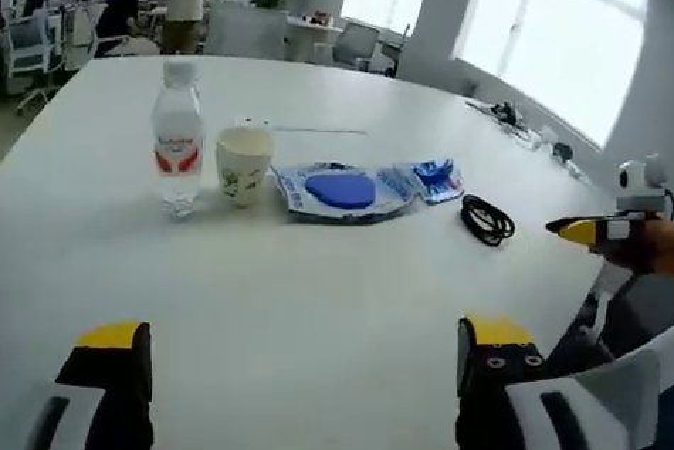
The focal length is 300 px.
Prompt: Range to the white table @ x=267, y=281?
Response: 29.3 centimeters

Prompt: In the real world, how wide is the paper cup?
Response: 6.2 centimeters

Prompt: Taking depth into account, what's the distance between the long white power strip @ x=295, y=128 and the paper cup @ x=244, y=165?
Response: 29.3 centimeters

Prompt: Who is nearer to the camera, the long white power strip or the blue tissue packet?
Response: The blue tissue packet

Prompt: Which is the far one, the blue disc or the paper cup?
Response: The blue disc

